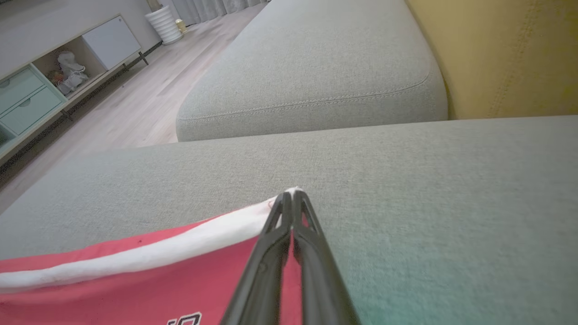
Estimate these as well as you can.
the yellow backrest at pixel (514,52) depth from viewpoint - 26 centimetres
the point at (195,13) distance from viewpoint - 347 centimetres
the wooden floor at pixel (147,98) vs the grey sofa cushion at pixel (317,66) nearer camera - The grey sofa cushion
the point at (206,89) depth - 51 centimetres
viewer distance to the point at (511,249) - 13 centimetres
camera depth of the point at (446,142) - 21 centimetres
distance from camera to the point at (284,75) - 45 centimetres
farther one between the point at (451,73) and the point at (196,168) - The point at (451,73)
